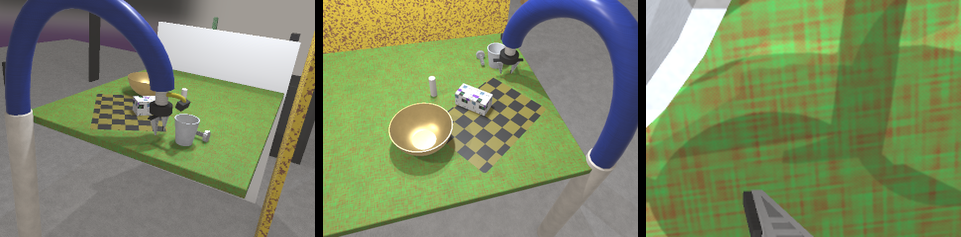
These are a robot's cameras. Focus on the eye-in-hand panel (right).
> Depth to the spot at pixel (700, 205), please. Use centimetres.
about 14.5 centimetres
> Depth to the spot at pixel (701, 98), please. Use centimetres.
about 13.1 centimetres
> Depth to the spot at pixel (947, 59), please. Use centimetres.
about 14.5 centimetres
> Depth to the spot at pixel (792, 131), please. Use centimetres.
about 14.2 centimetres
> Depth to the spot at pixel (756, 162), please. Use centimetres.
about 14.4 centimetres
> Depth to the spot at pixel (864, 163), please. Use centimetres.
about 15.2 centimetres
